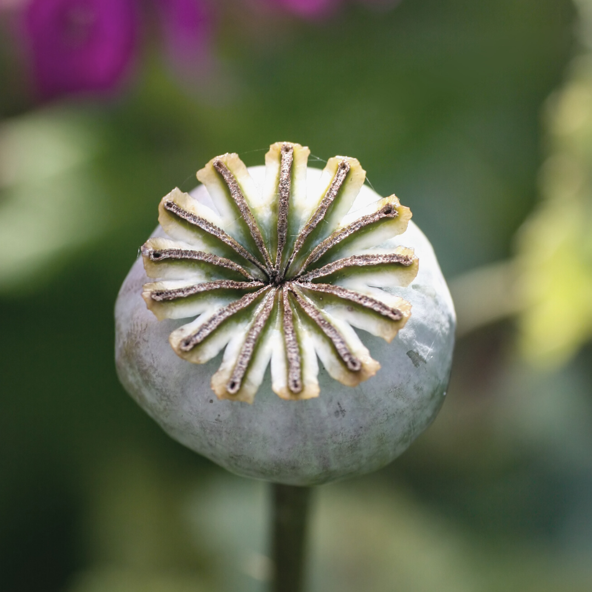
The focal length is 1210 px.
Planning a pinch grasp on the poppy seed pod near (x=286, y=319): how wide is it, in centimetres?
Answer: about 3.6 centimetres
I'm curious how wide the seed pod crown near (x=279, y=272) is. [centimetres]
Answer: about 2.9 centimetres
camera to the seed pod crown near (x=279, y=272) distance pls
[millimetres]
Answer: about 133 millimetres
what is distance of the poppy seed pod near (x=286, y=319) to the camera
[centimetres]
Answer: about 12.8 centimetres
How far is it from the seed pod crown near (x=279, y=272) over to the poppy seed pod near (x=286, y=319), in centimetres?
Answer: about 0.7 centimetres
